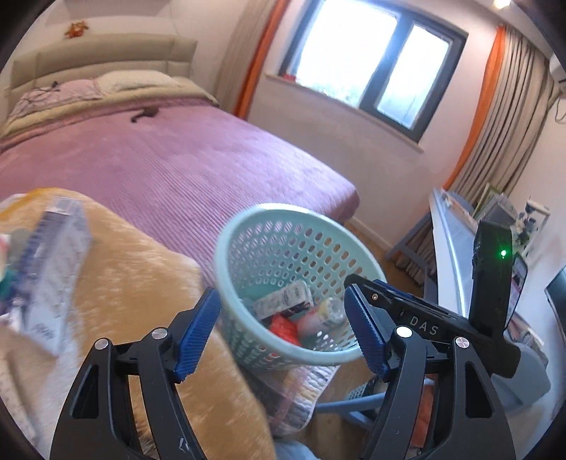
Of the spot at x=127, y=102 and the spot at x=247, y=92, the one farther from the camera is the spot at x=247, y=92.
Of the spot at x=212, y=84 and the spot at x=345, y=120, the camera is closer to the spot at x=345, y=120.
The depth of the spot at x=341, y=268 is 0.40 meters.
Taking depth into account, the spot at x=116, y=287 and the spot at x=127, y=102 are 1.42 meters apart.
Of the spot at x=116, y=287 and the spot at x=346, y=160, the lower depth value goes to the spot at x=116, y=287.
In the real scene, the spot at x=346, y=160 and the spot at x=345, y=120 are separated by 0.34 meters, point to point.
